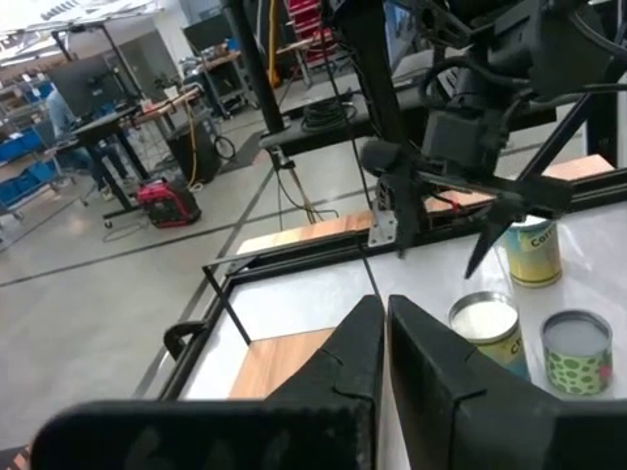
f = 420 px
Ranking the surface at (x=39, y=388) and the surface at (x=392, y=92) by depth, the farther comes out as the surface at (x=39, y=388).
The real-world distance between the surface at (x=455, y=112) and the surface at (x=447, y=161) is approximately 1.7 inches.
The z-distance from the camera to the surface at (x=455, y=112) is 14.1 inches.
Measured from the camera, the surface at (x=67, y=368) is 99.3 inches away.
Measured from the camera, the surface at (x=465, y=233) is 27.5 inches away.
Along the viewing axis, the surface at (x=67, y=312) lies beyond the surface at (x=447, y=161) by 110.2 inches.
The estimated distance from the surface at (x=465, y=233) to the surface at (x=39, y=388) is 103.9 inches.
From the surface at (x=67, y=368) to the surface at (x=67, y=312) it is 29.6 inches.
